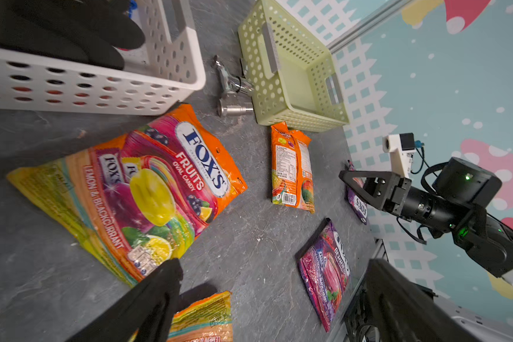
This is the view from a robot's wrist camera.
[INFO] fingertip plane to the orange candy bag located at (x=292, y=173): 0.258 meters
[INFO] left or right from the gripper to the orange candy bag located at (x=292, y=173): right
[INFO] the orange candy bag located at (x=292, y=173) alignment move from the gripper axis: right 0.041 meters, then down 0.098 meters
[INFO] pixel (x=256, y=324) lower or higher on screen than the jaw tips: lower
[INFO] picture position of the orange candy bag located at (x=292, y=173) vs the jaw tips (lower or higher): higher
